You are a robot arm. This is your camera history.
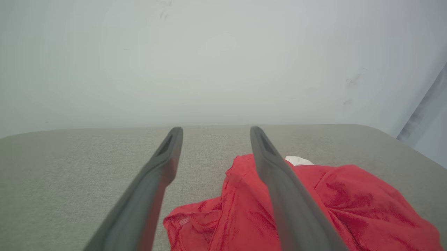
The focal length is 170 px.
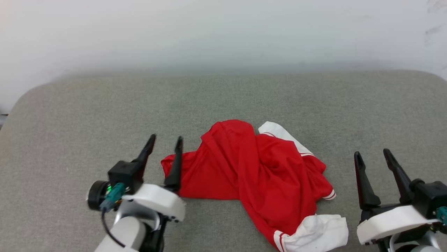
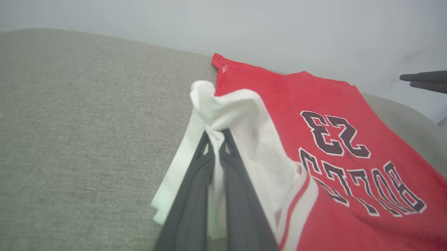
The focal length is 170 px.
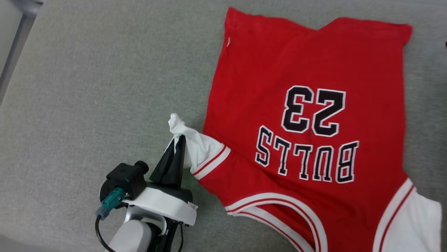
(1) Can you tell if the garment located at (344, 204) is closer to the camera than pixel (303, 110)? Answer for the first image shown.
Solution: yes
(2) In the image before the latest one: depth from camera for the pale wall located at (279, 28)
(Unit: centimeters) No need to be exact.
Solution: I'd estimate 49 centimeters.
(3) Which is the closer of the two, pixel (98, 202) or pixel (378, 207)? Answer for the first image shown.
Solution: That would be pixel (378, 207).
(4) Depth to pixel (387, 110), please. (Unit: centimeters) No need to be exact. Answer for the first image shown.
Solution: About 81 centimeters.
